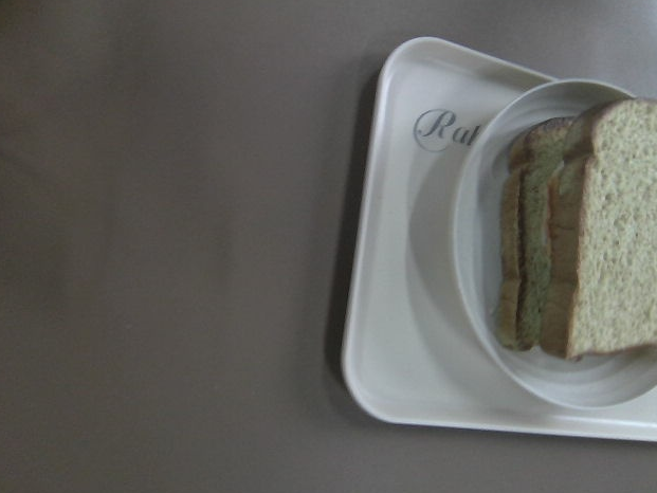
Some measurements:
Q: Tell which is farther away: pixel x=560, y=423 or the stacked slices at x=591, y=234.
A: Pixel x=560, y=423
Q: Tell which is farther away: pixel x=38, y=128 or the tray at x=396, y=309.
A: The tray at x=396, y=309
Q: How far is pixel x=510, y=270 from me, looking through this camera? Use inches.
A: 11.5 inches
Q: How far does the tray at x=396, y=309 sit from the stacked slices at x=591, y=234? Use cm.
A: 11.1 centimetres
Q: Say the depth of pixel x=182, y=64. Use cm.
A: 25.0 centimetres
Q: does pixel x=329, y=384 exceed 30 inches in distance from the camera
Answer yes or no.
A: No
